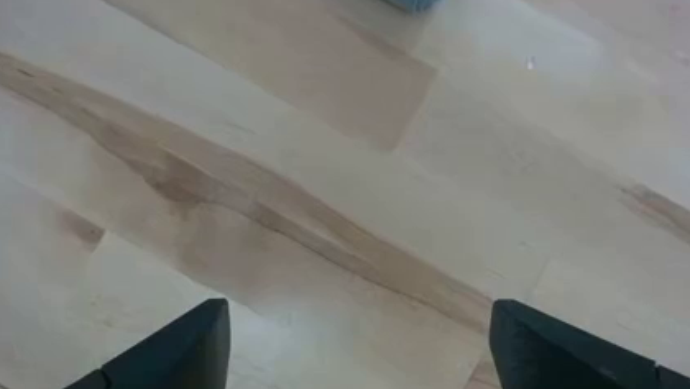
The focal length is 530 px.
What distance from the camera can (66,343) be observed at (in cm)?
23.2

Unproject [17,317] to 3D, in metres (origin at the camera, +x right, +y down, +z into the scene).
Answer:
(-0.148, 0.055, 0.232)

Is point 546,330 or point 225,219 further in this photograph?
point 225,219

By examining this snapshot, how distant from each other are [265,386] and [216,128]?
0.382 ft

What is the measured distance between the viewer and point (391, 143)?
0.24 m

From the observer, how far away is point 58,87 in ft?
0.78

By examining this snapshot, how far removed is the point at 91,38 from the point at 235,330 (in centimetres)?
14.5

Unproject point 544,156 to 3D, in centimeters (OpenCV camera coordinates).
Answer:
(8.7, -1.6, 23.9)

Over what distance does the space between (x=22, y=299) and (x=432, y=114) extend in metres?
0.20

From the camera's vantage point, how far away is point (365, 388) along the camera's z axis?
0.23 meters

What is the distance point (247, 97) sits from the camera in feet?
0.78

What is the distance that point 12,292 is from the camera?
0.23 meters

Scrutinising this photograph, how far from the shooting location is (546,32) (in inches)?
9.49

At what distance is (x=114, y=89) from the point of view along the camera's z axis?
0.778ft

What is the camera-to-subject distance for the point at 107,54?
9.36 inches

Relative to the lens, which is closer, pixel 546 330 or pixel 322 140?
pixel 546 330

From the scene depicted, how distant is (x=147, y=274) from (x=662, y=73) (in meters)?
0.24

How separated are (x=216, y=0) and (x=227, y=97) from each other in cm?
4.3

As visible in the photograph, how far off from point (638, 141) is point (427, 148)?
92 mm

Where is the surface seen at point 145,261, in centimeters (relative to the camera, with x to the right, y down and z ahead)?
(-8.9, 3.0, 23.4)

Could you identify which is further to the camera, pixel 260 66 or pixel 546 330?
pixel 260 66
